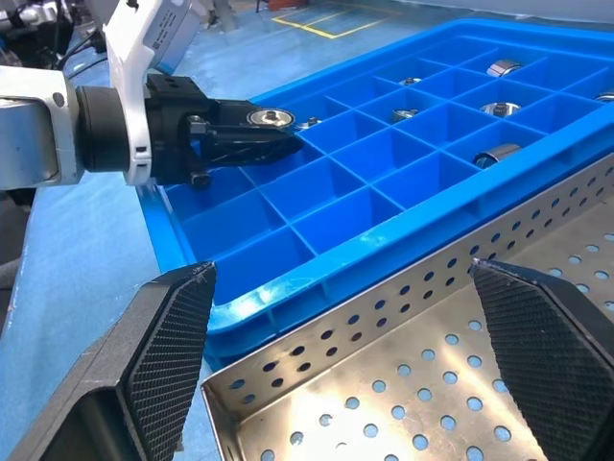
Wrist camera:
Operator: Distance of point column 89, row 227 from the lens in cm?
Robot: 40.2
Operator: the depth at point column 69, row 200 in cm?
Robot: 46.7
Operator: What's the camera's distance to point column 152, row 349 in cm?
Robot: 6.6
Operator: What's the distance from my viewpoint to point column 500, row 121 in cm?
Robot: 25.9
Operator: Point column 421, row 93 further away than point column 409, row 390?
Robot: yes
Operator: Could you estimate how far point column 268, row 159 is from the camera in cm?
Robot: 27.8
